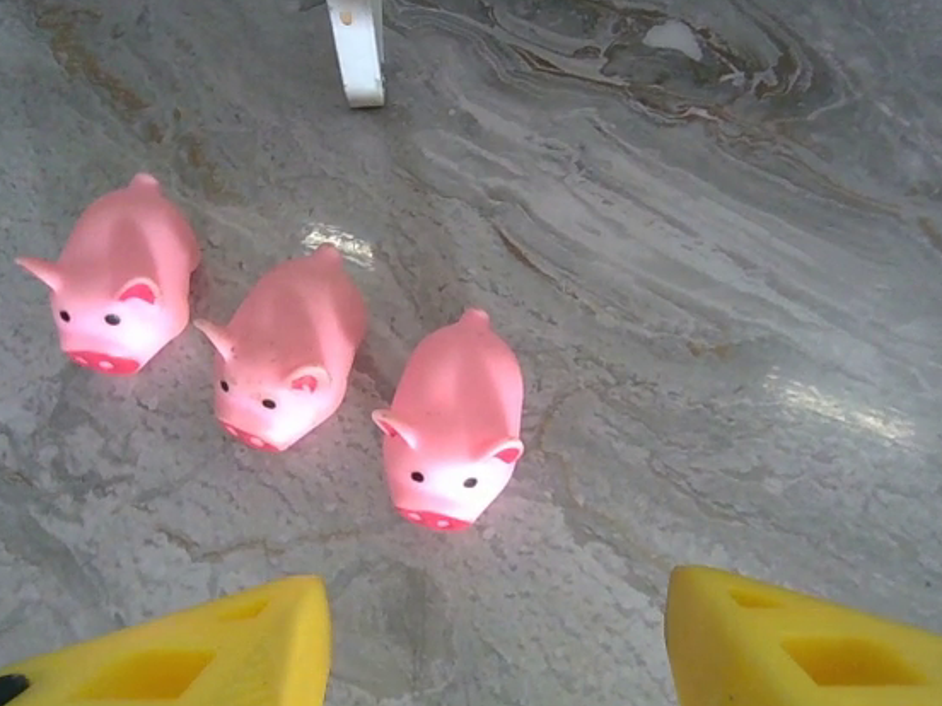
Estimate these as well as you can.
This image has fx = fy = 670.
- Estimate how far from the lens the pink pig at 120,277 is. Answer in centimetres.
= 16
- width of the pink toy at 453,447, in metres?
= 0.03
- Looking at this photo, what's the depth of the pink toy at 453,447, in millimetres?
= 143
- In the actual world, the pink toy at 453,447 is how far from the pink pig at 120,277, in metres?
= 0.09
